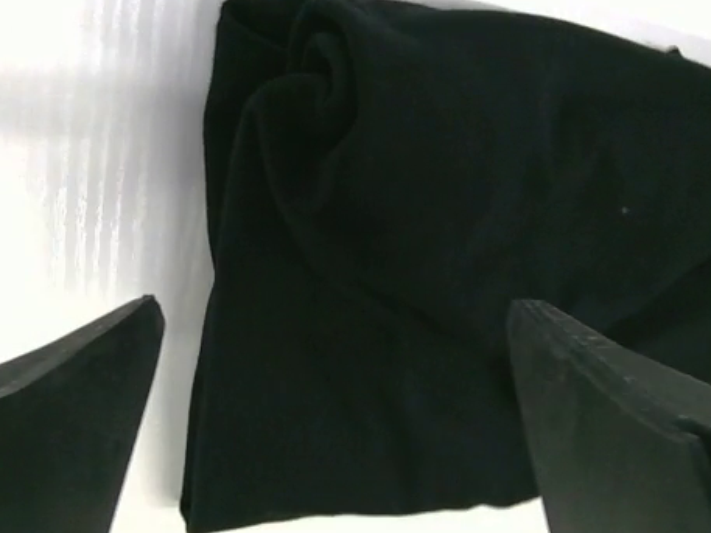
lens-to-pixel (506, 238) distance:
22.9 cm.
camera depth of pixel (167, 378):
23.6 cm.
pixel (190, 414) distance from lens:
23.6 cm.
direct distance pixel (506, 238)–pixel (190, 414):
13.8 cm.
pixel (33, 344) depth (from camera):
21.2 cm.
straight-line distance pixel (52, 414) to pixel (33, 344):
13.1 cm.
